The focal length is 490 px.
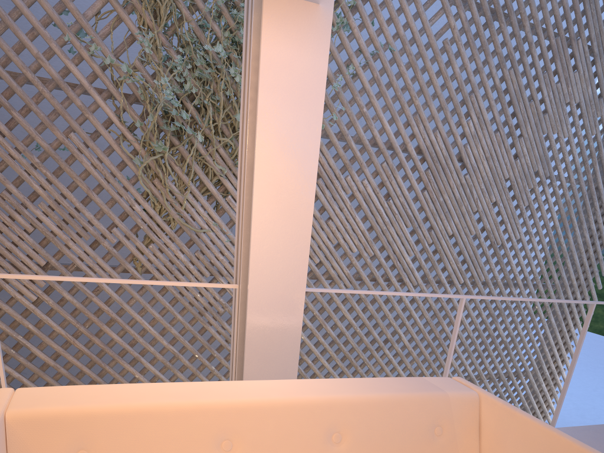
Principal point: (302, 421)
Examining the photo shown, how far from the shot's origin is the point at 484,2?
275 centimetres

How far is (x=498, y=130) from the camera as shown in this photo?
10.3ft

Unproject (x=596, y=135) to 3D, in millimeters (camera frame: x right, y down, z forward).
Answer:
(2135, -2070, 3516)

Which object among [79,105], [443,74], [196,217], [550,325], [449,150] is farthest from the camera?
[550,325]

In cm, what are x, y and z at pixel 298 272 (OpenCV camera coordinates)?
(-1, -37, 120)

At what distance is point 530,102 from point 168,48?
2.33m

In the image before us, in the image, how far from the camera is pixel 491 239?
3458 mm

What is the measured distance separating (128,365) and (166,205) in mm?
862

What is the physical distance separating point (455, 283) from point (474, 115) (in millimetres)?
1018

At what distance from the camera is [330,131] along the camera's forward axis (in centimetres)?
265

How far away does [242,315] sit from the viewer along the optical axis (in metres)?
1.28

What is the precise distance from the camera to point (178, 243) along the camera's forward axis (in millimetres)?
2541

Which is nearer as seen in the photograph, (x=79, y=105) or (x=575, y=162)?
(x=79, y=105)

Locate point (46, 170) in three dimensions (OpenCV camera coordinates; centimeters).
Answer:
(-114, -113, 217)

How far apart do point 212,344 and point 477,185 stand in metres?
2.39

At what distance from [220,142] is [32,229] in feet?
3.32

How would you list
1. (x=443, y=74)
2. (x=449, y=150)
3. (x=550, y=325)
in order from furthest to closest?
(x=550, y=325)
(x=449, y=150)
(x=443, y=74)

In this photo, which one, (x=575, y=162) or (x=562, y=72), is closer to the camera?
(x=562, y=72)

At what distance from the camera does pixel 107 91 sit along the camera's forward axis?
7.23 ft

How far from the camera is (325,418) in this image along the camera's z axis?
95cm

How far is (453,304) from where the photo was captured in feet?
11.7

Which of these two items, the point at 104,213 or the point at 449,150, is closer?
the point at 104,213

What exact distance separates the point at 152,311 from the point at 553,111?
9.75 ft
